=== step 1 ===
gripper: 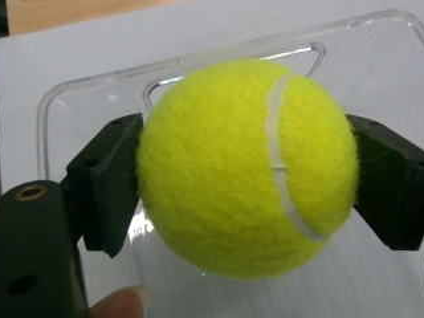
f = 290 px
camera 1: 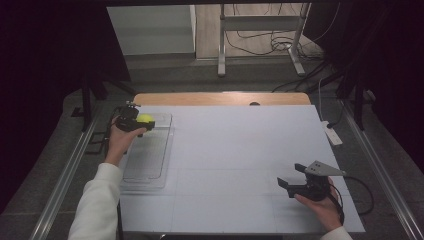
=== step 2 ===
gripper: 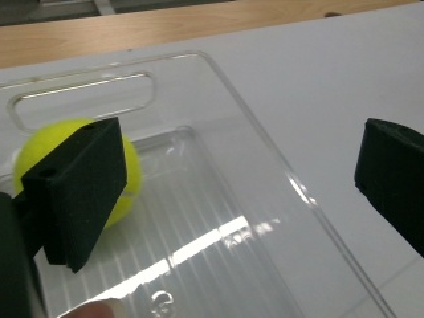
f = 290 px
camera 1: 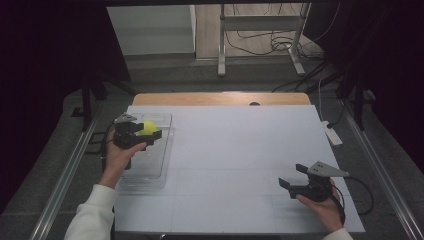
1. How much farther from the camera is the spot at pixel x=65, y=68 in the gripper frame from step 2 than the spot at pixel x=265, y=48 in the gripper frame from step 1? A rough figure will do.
0.08 m.
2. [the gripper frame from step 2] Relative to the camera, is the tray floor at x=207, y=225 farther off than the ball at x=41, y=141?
Yep.
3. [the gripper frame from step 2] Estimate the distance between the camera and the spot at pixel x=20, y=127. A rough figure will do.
Approximately 0.19 m.
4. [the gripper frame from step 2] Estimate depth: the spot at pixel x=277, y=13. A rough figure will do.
Approximately 0.44 m.
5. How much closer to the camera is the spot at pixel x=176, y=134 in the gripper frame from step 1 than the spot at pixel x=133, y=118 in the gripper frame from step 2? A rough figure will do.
0.16 m.
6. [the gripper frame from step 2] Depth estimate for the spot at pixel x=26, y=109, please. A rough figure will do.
Approximately 0.24 m.
